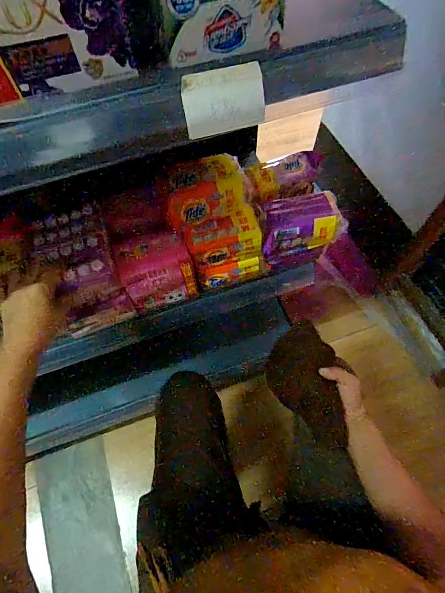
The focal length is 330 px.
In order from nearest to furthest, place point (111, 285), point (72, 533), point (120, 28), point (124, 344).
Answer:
point (120, 28) → point (111, 285) → point (124, 344) → point (72, 533)

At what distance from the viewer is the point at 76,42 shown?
235 mm

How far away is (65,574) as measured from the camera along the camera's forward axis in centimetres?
76.7

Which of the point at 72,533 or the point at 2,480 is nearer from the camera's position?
the point at 2,480

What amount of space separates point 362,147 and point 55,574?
133.3 centimetres

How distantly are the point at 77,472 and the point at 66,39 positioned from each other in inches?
36.12

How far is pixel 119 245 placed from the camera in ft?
1.64

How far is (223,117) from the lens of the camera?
28.9 centimetres

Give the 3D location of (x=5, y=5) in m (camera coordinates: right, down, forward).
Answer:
(-0.134, -0.180, 0.205)

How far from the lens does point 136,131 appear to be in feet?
0.94

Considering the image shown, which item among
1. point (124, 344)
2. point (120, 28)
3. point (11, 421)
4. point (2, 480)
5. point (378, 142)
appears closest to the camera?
point (120, 28)

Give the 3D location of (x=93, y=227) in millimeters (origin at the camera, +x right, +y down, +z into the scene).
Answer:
(-193, -103, 495)

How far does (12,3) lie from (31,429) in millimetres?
460

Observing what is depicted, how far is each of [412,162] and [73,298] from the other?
79.8 centimetres

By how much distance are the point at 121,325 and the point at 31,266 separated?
16.0cm

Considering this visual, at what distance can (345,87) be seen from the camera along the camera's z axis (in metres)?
0.92

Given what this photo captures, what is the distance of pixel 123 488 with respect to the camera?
0.85 metres

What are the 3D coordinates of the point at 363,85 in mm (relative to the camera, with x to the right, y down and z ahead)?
(365, -546, 859)

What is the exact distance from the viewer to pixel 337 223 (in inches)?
20.17

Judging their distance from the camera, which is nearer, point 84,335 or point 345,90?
point 84,335

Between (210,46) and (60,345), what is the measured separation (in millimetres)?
421

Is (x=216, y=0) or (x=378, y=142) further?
(x=378, y=142)

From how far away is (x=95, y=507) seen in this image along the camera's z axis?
2.711 feet
